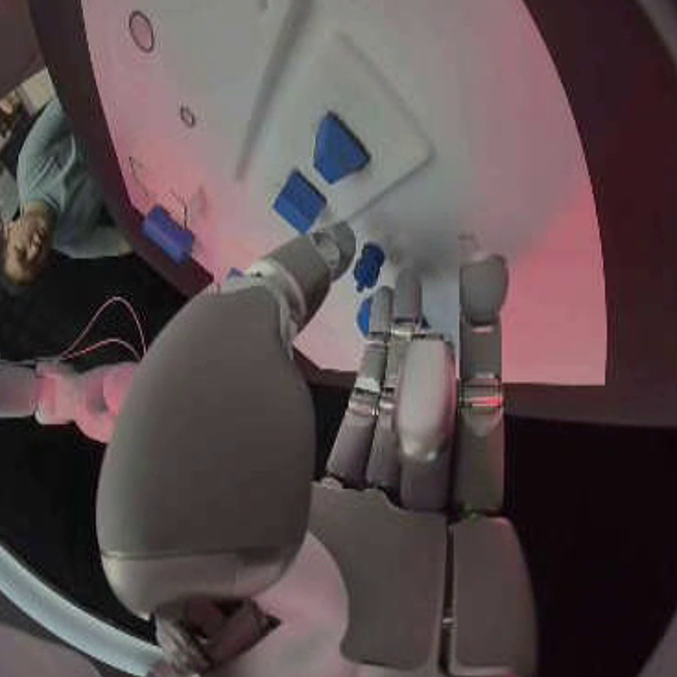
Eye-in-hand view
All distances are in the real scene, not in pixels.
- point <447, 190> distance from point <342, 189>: 0.049 m
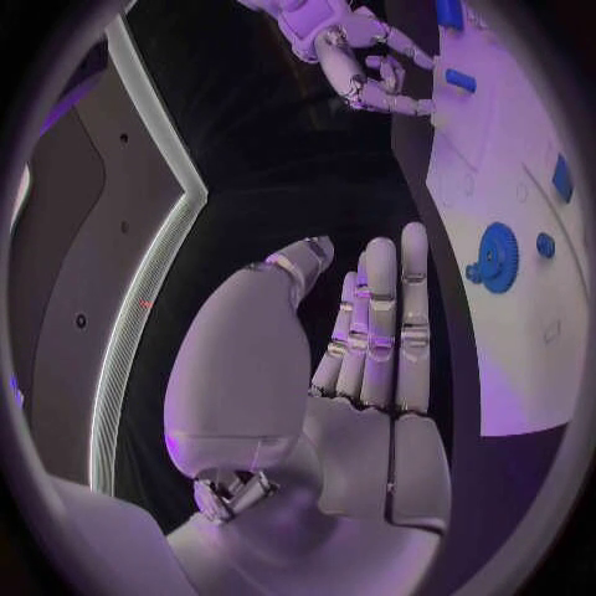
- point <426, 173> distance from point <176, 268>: 1.267 m
